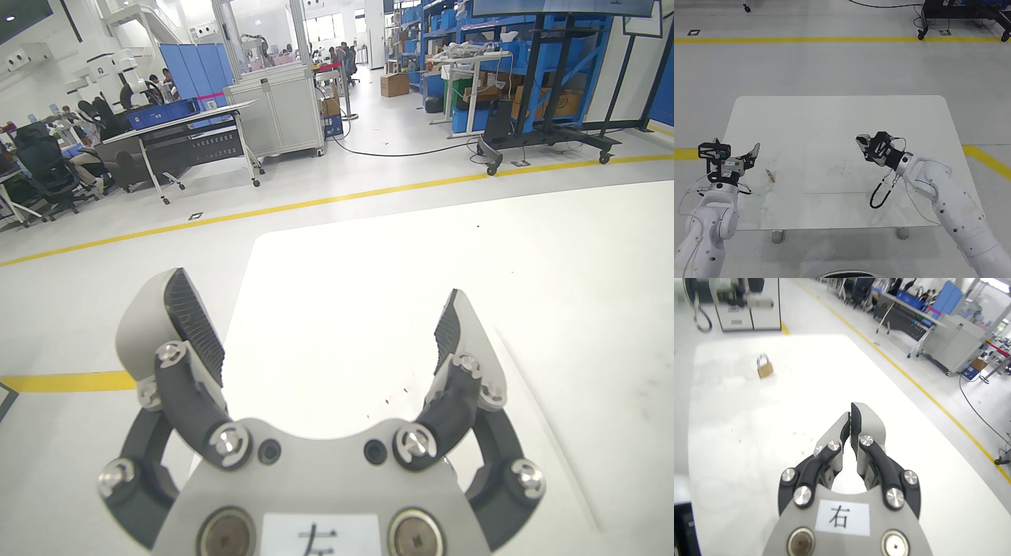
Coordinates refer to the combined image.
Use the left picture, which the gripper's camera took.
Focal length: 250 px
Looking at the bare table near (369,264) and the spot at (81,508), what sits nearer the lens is the bare table near (369,264).
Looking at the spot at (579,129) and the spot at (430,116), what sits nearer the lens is the spot at (579,129).
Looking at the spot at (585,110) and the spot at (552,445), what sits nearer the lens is the spot at (552,445).
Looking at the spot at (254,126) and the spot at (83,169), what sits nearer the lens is the spot at (254,126).
